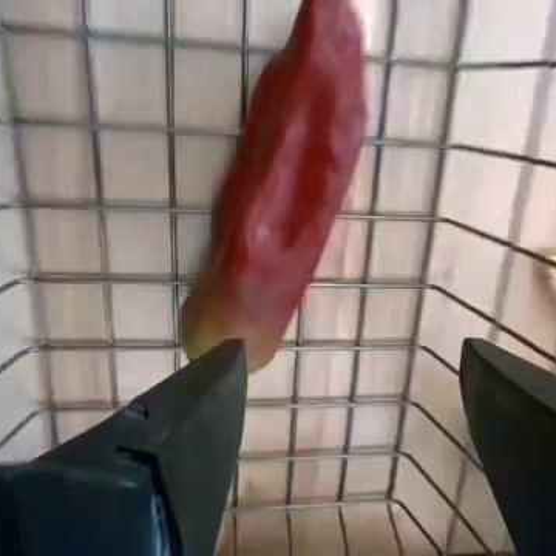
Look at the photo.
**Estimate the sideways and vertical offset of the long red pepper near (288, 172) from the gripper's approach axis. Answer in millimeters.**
17 mm left / 32 mm up

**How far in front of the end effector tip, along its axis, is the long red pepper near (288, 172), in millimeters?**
59 mm

